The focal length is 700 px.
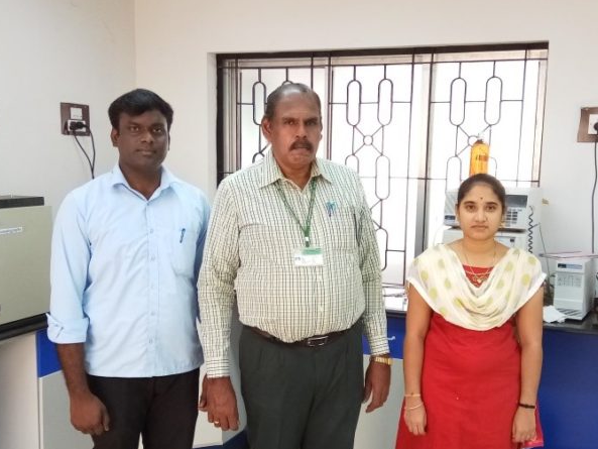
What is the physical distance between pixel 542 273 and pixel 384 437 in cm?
119

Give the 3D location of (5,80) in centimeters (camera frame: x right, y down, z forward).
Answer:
(-126, -61, 307)

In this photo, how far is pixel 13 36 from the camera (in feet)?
10.2

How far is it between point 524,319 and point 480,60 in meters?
1.57

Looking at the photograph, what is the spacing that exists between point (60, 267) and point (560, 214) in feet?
7.09

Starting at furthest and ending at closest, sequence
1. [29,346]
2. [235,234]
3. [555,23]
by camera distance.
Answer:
[555,23]
[29,346]
[235,234]

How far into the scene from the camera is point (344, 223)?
204 centimetres

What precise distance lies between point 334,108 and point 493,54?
82cm

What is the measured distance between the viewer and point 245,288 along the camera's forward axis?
196 centimetres

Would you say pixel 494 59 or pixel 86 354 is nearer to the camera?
pixel 86 354

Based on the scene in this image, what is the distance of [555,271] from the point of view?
2.74 m

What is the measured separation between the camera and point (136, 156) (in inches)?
77.7

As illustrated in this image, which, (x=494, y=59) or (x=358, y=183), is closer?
(x=358, y=183)

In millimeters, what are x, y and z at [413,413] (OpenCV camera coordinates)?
(365, 599, 2170)

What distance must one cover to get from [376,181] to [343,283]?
5.25ft

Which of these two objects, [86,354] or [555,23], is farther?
[555,23]

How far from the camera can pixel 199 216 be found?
2.14 m

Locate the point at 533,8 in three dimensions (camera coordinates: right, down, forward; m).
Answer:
(1.02, -0.93, 3.08)

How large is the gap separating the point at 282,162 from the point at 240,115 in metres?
1.92

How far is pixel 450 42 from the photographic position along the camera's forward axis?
3.23m

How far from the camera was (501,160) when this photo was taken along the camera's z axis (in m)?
3.28

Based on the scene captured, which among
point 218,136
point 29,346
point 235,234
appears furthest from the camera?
point 218,136

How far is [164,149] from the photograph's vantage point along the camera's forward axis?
2.04 meters
